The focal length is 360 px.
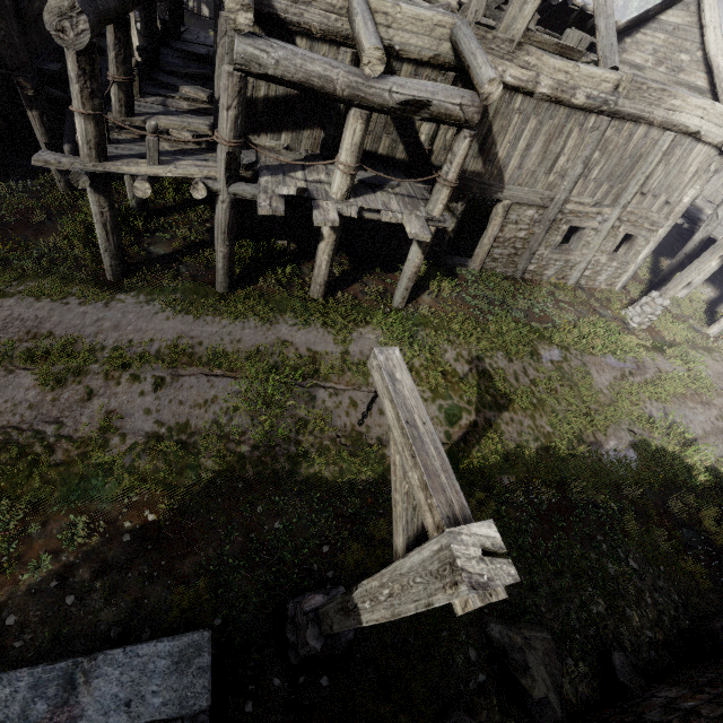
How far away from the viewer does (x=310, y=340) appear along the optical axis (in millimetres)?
8461

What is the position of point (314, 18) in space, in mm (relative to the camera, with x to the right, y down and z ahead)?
(-940, -6876, 7250)

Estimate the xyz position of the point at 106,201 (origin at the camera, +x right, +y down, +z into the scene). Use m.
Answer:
(-5.05, -3.17, 7.16)

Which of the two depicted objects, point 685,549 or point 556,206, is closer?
point 685,549

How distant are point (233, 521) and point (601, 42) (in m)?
14.3

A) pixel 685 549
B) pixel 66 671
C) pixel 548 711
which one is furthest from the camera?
pixel 685 549

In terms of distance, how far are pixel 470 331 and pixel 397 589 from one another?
881 cm

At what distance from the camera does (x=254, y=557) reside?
5656mm

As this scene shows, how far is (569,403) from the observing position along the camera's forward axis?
9.47 metres

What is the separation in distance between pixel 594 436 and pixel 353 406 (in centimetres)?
614

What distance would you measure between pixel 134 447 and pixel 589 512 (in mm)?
8993

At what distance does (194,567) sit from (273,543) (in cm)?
117

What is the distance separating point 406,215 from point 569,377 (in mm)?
6425

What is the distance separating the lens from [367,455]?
7047 millimetres

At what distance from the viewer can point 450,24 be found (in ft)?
25.3

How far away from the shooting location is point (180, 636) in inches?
172

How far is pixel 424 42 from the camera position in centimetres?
780

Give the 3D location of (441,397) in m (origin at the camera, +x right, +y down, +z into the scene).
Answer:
(1.86, 0.83, 8.45)

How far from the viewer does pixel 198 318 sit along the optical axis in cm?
801

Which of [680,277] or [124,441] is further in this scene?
[680,277]

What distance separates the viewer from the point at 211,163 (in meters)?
7.26

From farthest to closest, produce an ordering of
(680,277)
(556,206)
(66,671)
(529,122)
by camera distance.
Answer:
(680,277)
(556,206)
(529,122)
(66,671)

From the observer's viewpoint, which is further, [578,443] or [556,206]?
[556,206]
